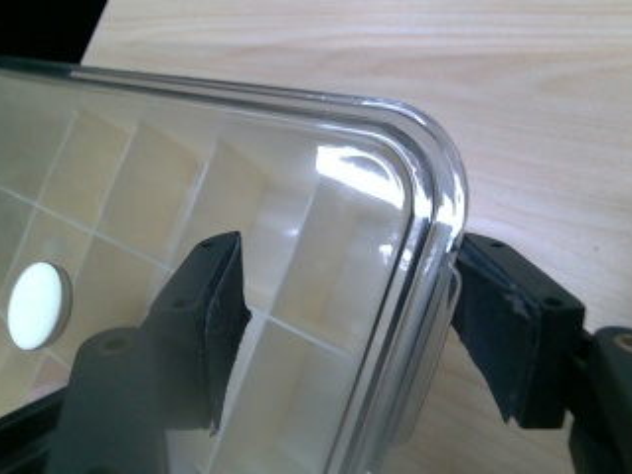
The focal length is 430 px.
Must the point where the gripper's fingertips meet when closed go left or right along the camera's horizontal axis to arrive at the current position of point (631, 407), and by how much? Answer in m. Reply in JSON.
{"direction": "right", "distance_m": 0.033}

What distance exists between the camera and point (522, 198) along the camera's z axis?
0.590 ft

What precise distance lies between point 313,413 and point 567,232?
0.433 feet

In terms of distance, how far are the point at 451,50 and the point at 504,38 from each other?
2.4 centimetres

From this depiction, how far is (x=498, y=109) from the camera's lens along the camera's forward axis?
0.628 ft

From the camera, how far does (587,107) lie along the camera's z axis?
0.577ft

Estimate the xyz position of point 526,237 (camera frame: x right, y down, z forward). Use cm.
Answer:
(8.6, 0.0, 17.6)

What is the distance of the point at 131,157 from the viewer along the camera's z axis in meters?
0.223

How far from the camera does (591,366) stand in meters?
0.067

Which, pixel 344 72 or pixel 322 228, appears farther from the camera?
pixel 344 72

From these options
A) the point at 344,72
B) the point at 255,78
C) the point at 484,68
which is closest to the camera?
the point at 484,68

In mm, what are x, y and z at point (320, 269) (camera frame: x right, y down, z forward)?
(2, 14, 184)

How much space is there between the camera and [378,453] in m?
0.113

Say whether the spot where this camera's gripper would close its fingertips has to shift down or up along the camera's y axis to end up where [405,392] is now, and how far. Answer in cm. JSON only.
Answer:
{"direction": "down", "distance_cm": 3.3}

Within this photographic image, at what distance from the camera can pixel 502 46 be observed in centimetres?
19.7

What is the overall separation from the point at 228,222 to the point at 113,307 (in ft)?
0.232

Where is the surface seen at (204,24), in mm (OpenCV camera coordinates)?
(-76, -144, 288)

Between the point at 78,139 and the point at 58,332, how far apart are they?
0.442 feet

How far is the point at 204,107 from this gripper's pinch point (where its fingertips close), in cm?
9.4

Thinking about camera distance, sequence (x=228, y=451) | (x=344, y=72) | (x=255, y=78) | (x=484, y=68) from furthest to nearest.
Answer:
(x=255, y=78), (x=344, y=72), (x=484, y=68), (x=228, y=451)

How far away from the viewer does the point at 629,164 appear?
0.166 metres

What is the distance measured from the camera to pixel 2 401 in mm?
234

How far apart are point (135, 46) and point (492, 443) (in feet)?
1.104

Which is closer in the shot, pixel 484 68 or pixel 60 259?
pixel 484 68

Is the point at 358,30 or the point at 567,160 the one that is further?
the point at 358,30

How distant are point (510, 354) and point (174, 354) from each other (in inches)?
2.36

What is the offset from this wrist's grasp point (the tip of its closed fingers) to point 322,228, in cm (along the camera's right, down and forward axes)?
(-0.5, -1.2, 6.7)
